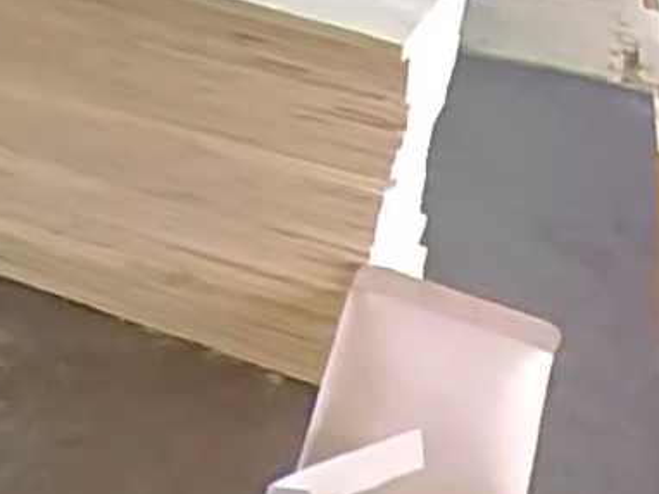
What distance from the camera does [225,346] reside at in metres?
0.764

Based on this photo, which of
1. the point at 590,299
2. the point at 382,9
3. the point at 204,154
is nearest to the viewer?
the point at 382,9

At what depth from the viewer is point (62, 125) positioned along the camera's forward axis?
738 mm

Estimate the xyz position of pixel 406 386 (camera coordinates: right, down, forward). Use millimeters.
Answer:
(41, 74, 694)

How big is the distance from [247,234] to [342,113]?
101 mm

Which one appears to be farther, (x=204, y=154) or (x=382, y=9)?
(x=204, y=154)

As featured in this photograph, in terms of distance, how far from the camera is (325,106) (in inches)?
26.44

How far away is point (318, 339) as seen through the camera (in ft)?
2.436

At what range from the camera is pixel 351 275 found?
0.719 metres

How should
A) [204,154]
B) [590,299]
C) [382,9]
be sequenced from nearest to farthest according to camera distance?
[382,9], [204,154], [590,299]

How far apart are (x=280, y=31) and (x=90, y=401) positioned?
22.9 cm

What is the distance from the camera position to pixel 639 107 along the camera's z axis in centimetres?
112.3

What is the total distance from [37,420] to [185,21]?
0.228 m

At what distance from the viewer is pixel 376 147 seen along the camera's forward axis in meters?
0.677

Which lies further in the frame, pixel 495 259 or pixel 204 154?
pixel 495 259

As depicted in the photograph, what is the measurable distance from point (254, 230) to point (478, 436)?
16.7 cm

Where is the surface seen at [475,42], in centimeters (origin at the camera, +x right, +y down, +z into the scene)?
(13.1, -18.4, 115.6)

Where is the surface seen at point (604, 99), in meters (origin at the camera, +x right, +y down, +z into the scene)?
(0.237, -0.127, 1.110)

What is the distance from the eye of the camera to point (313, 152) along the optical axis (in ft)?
2.269

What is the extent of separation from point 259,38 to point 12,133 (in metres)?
0.178

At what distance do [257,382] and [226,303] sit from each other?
4.9 centimetres

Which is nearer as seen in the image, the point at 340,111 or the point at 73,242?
the point at 340,111

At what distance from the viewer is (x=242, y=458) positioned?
0.694 meters
